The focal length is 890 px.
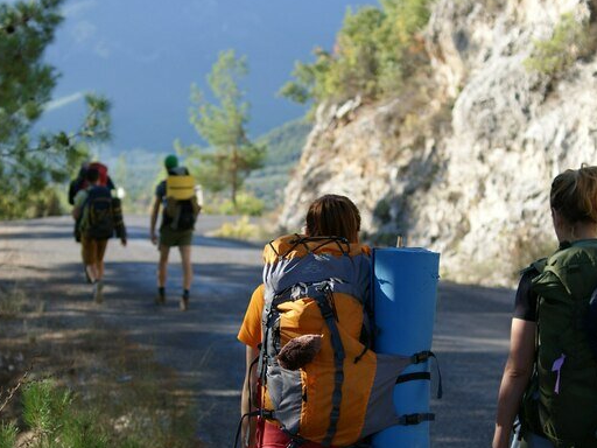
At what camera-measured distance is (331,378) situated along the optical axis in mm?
3110

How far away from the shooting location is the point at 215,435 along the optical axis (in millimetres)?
6407

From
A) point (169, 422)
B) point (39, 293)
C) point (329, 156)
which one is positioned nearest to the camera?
point (169, 422)

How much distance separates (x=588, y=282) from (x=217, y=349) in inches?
279

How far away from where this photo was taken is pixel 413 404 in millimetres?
3249

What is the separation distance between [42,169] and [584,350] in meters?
11.3

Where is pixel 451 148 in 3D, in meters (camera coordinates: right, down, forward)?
(3.45, -1.69, 20.12)

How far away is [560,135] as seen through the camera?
53.5 ft

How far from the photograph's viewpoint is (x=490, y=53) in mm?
20292

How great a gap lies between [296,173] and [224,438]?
23353 mm

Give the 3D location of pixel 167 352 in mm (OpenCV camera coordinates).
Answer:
(-1383, 1358, 9373)

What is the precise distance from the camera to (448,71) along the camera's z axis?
888 inches

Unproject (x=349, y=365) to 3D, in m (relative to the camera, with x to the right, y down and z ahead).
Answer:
(0.18, 0.50, 3.12)

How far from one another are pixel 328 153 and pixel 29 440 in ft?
75.4

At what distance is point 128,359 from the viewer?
896 cm

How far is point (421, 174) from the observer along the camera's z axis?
21.0 metres

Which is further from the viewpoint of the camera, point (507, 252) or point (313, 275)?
point (507, 252)

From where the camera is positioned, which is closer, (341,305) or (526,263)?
(341,305)

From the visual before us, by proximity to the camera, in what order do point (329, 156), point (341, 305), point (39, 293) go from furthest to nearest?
point (329, 156), point (39, 293), point (341, 305)

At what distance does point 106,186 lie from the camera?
1208 cm

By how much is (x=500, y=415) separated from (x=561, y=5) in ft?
53.6

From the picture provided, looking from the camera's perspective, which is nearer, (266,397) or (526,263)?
(266,397)

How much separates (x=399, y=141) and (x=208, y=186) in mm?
38948
